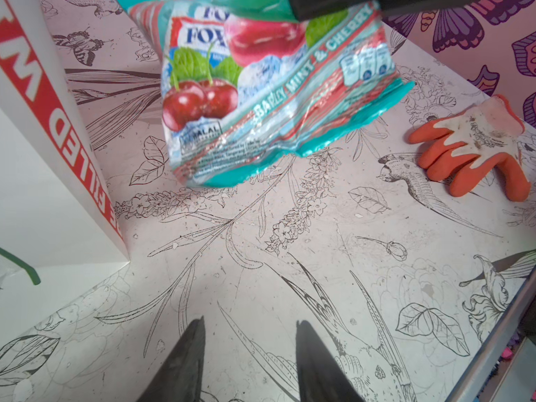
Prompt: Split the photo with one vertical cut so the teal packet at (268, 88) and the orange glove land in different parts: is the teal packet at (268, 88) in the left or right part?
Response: left

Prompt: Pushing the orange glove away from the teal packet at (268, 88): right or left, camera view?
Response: right

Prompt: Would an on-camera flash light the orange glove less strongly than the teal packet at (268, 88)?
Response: yes

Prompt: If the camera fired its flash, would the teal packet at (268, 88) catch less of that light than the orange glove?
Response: no

